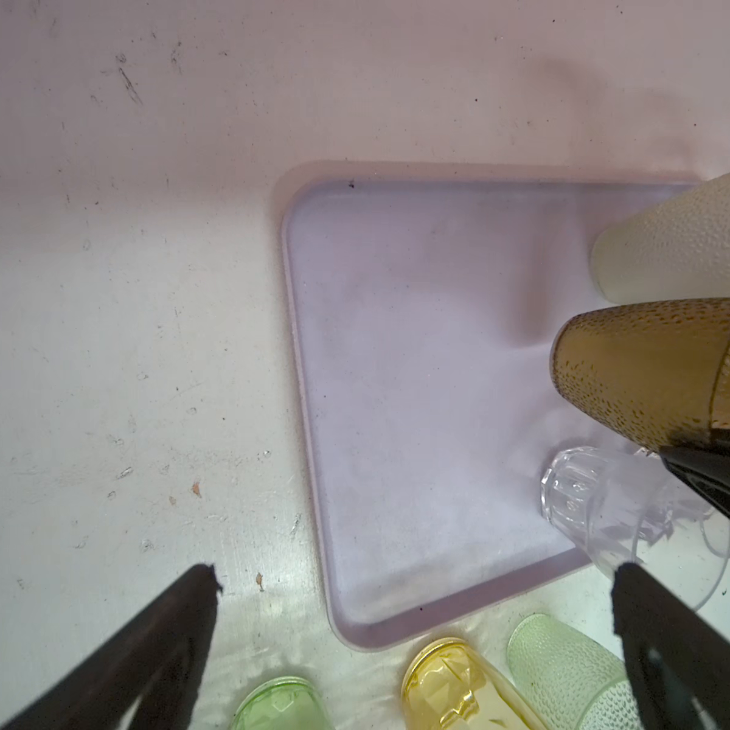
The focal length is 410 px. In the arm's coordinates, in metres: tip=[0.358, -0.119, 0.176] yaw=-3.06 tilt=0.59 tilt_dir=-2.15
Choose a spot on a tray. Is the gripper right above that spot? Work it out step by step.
Tray: at (440, 280)
Going straight down, the gripper lands at: (311, 447)
Error right in the image ~ 0.082 m
Error up in the image ~ 0.097 m
Image right, in the arm's axes = (cos(yaw), sin(yaw)) = (cos(-3.06), sin(-3.06)) = (-0.997, -0.082)
Image up, in the arm's axes = (-sin(yaw), cos(yaw)) = (0.082, -0.997)
Move = error right * image right + error up * image up = 0.082 * (-0.997, -0.082) + 0.097 * (0.082, -0.997) = (-0.074, -0.103) m
Target = tip + move = (0.358, -0.119) + (-0.074, -0.103) = (0.284, -0.222) m
Length of the move = sqrt((-0.074)**2 + (-0.103)**2) = 0.127 m
Lined up (within 0.02 m)? 0.127 >= 0.02, so no
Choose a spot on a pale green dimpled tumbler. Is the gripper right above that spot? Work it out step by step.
Pale green dimpled tumbler: at (570, 680)
Going straight down, the gripper lands at: (311, 447)
Error right in the image ~ 0.155 m
Error up in the image ~ -0.145 m
Image right, in the arm's axes = (cos(yaw), sin(yaw)) = (cos(-3.06), sin(-3.06)) = (-0.997, -0.082)
Image up, in the arm's axes = (-sin(yaw), cos(yaw)) = (0.082, -0.997)
Move = error right * image right + error up * image up = 0.155 * (-0.997, -0.082) + (-0.145) * (0.082, -0.997) = (-0.166, 0.132) m
Target = tip + move = (0.358, -0.119) + (-0.166, 0.132) = (0.192, 0.013) m
Length of the move = sqrt((-0.166)**2 + 0.132**2) = 0.212 m
Lined up (within 0.02 m)? 0.212 >= 0.02, so no
